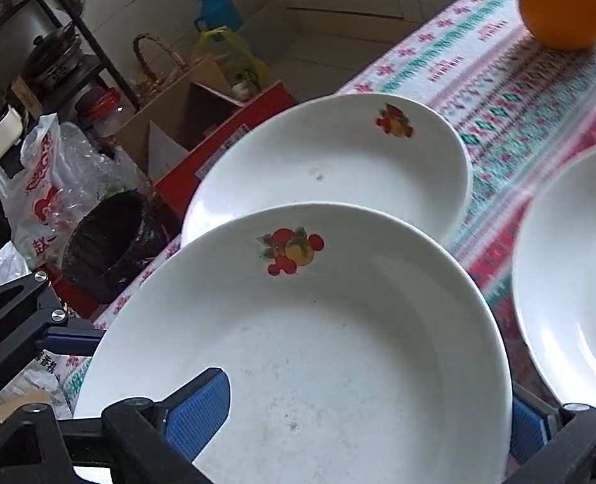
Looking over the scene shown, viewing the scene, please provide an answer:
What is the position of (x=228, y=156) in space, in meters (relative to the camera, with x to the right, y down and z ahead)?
(-0.050, -0.061, 0.334)

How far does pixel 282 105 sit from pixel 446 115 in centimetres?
59.0

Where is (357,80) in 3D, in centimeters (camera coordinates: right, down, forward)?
(4.8, -14.0, 39.0)

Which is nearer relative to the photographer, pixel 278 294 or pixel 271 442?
pixel 271 442

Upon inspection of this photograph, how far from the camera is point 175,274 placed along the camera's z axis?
0.641ft

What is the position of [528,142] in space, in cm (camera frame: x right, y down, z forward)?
(14.9, -6.7, 27.9)

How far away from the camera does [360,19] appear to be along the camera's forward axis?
4.817ft

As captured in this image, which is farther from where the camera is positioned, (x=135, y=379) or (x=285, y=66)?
(x=285, y=66)

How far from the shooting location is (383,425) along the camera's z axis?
14.5 centimetres

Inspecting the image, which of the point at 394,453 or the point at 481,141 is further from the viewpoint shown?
the point at 481,141

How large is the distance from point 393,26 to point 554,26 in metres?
1.208

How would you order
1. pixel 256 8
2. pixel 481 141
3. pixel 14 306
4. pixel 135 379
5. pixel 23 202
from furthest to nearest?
pixel 256 8 → pixel 23 202 → pixel 481 141 → pixel 14 306 → pixel 135 379

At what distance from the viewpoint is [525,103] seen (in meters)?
0.300

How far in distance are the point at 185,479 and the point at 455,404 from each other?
0.090m

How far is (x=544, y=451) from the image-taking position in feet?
0.222

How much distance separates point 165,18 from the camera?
162.5 cm

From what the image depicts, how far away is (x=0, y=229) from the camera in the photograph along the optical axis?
4.034 ft

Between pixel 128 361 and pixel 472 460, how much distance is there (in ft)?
0.467

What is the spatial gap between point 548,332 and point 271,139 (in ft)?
0.759

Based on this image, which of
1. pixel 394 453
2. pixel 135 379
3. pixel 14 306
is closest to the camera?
pixel 394 453

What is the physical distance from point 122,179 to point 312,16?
96.3 centimetres

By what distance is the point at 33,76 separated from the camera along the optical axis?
4.182 ft

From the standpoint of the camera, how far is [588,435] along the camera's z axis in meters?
0.071
